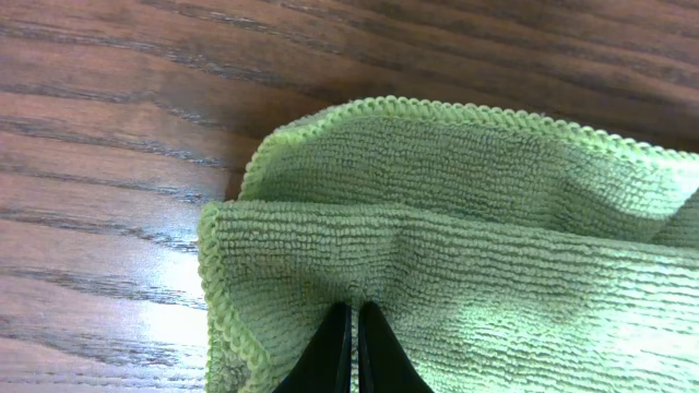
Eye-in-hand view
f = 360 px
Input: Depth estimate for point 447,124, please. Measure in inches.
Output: 3.6in from the camera.
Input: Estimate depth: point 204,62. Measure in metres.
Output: About 0.083m from the camera.
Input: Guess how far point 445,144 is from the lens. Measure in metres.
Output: 0.092m, roughly.
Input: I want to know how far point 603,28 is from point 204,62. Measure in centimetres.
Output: Roughly 10.1cm.
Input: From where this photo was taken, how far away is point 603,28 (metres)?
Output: Maybe 0.091m.
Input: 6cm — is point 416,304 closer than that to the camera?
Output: No.
